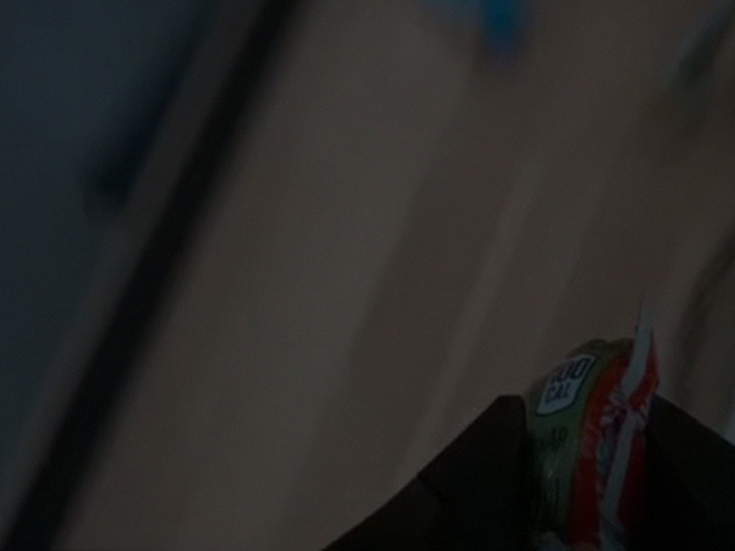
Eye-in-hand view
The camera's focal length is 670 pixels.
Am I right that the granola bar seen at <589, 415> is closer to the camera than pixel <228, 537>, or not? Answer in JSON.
{"estimate": true}
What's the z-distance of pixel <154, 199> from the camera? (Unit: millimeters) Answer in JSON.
{"estimate_mm": 377}
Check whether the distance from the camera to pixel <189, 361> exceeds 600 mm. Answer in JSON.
{"estimate": false}
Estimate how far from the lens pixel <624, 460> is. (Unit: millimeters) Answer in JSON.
{"estimate_mm": 79}
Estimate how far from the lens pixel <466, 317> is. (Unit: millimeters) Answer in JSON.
{"estimate_mm": 361}
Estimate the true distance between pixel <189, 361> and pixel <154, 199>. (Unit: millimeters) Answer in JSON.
{"estimate_mm": 87}
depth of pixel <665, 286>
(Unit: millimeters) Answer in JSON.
{"estimate_mm": 348}
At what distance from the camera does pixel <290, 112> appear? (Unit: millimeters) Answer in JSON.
{"estimate_mm": 397}
